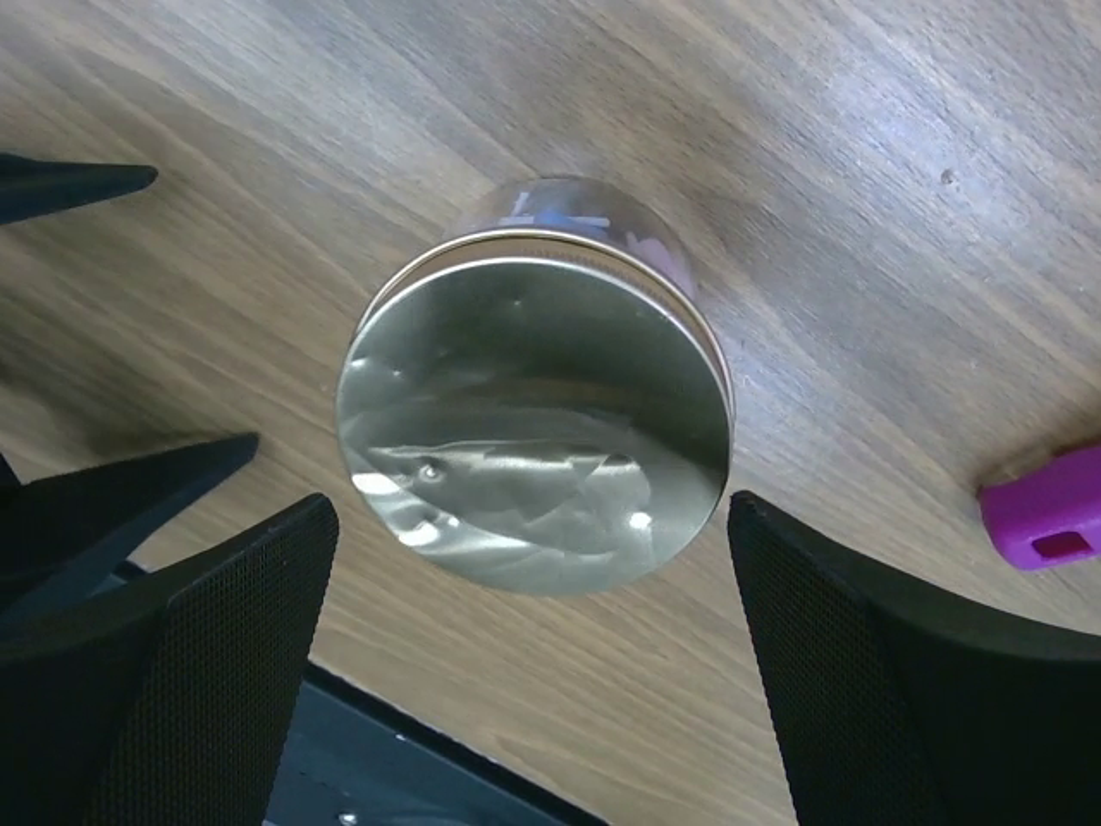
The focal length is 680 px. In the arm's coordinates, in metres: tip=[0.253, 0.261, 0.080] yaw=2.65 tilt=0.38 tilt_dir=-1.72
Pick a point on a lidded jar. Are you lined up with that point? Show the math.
Lidded jar: at (532, 431)
Where the gripper would land: (527, 505)
Error right in the image ≈ 0.003 m
Error up in the image ≈ 0.021 m
Image right, in the arm's axes = (cos(yaw), sin(yaw)) = (cos(2.65), sin(2.65)) = (-0.882, 0.472)
Image up, in the arm's axes = (-sin(yaw), cos(yaw)) = (-0.472, -0.882)
Move = error right × image right + error up × image up = 0.003 × (-0.882, 0.472) + 0.021 × (-0.472, -0.882) = (-0.013, -0.017) m
Target = tip + move = (0.253, 0.261) + (-0.013, -0.017) = (0.240, 0.244) m
Length of the move = √((-0.013)² + (-0.017)²) = 0.021 m
Lined up (within 0.02 m)? 0.021 ≥ 0.02, so no
